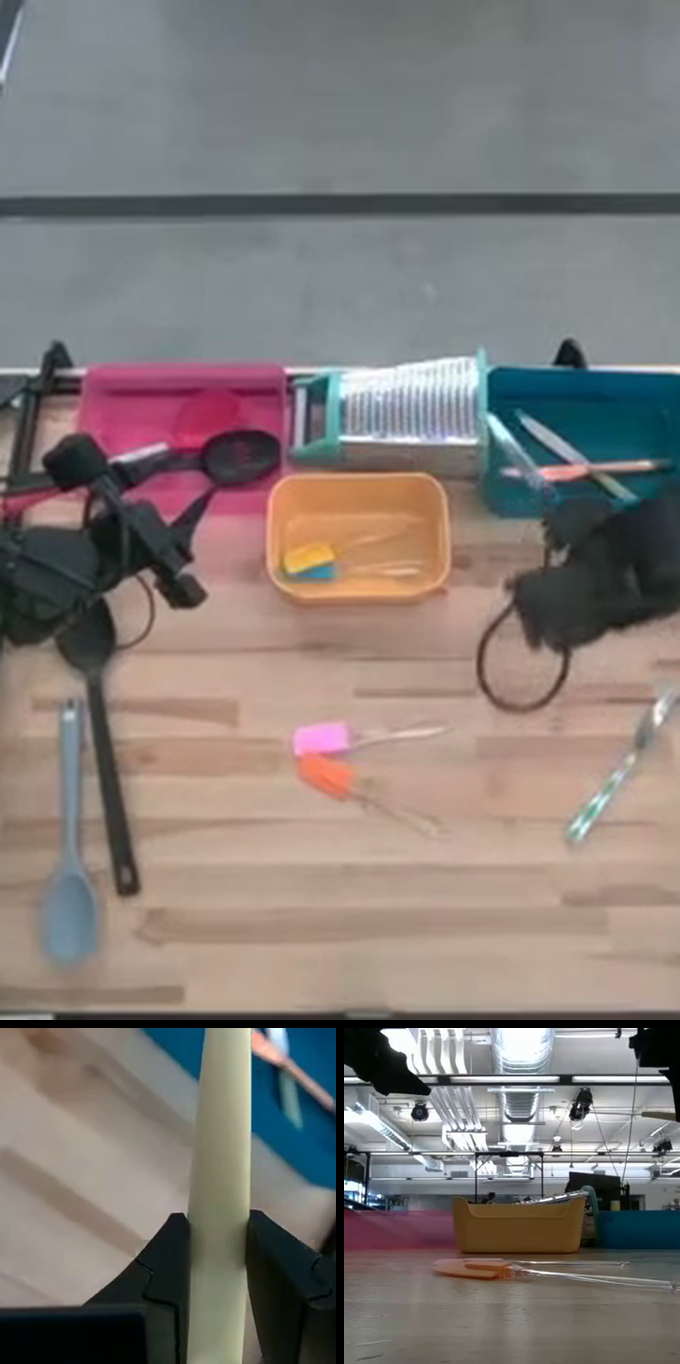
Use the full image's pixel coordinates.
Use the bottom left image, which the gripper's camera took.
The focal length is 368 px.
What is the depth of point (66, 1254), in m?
0.272
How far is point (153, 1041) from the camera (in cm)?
30.4
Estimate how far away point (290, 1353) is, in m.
0.070
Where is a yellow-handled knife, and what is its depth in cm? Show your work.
Position in the image: (221, 1139)
Opposite edges: (192, 1171), (250, 1173)
Apparent span = √((250 − 192)² + (1173 − 1171)²) = 58 px
Physical span ≈ 1.6 cm
Depth = focal length × physical span / apparent span = 368 × 1.6 / 58 = 10.2 cm
